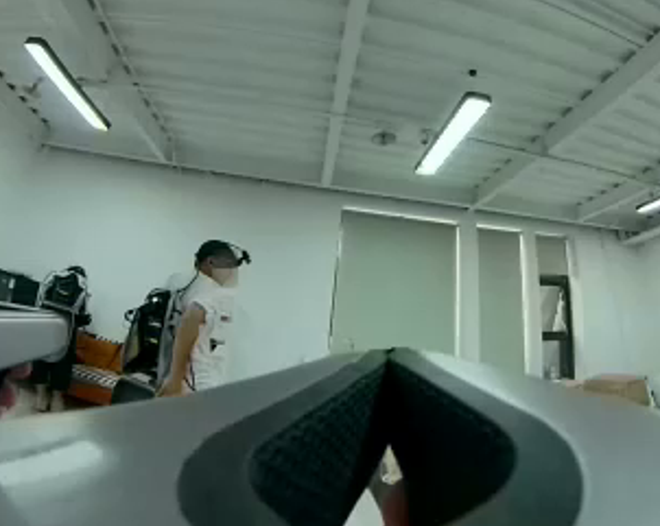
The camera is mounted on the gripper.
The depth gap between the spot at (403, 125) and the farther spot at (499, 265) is 5.8 feet.
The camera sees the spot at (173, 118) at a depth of 9.7 feet.
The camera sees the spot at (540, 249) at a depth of 13.5 feet.
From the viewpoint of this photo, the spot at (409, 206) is 12.9 feet away.
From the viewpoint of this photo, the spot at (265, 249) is 12.0 feet away.
